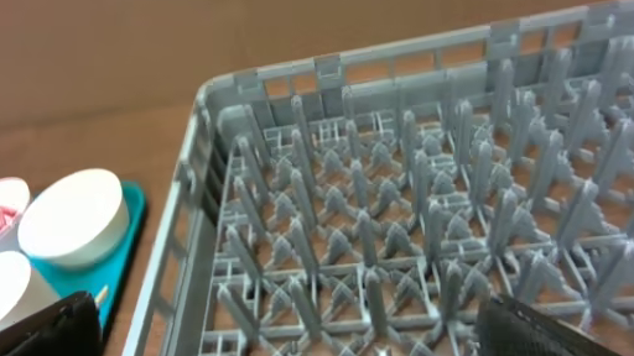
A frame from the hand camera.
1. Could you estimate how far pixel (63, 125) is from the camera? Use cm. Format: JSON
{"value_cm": 66}
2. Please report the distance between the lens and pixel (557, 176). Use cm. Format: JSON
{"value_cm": 39}
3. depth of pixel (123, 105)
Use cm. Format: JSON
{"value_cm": 65}
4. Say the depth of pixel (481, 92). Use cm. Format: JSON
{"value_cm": 48}
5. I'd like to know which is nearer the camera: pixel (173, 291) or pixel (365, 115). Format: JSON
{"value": "pixel (173, 291)"}
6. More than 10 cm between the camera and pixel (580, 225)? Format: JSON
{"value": true}
